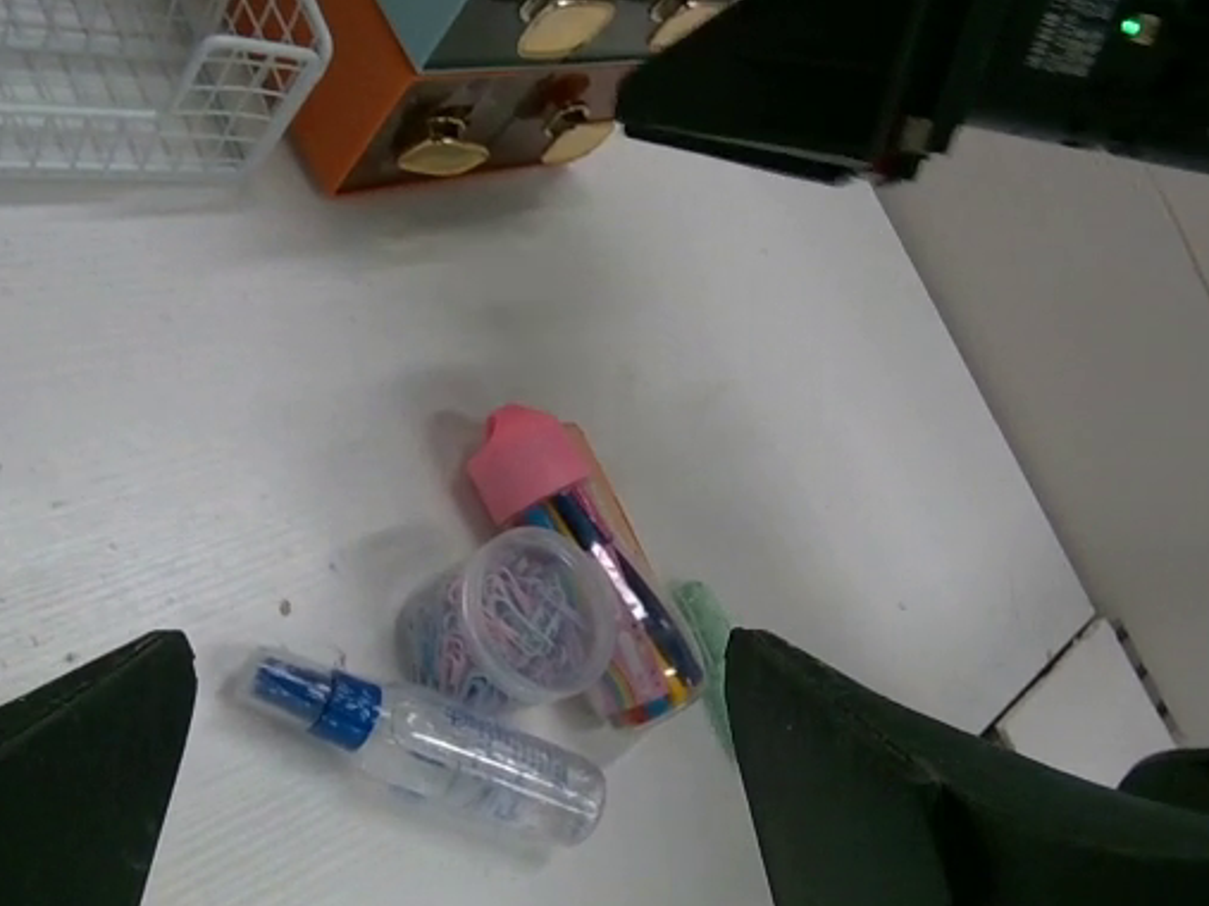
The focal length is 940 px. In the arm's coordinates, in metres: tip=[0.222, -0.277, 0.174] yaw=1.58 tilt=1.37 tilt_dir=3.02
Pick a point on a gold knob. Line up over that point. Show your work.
Gold knob: at (563, 20)
Spot straight below the gripper: (167, 806)
Offset right in the image ≈ 0.065 m
Offset up in the image ≈ 0.251 m
Image right, in the arm's axes = (cos(yaw), sin(yaw)) = (cos(1.58), sin(1.58)) = (-0.009, 1.000)
Image up, in the arm's axes = (-sin(yaw), cos(yaw)) = (-1.000, -0.009)
Move = offset right × image right + offset up × image up = 0.065 × (-0.009, 1.000) + 0.251 × (-1.000, -0.009) = (-0.252, 0.063) m
New position = tip + move = (0.222, -0.277) + (-0.252, 0.063) = (-0.030, -0.214) m
Length of the move = √((-0.252)² + 0.063²) = 0.260 m
Lined up before the move (within 0.02 m)? 0.260 ≥ 0.02, so no
